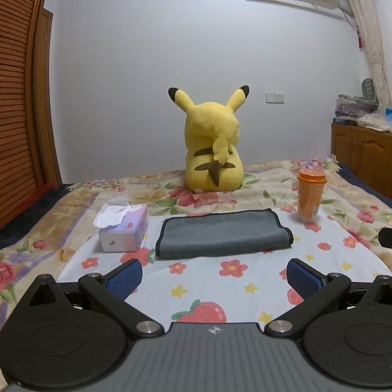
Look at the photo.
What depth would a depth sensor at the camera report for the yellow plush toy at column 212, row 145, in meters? Approximately 0.83 m.
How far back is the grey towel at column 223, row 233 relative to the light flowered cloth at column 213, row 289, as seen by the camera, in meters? Approximately 0.15 m.
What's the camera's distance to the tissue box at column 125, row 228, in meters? Approximately 0.48 m.
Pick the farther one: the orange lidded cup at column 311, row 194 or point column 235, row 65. Point column 235, row 65.
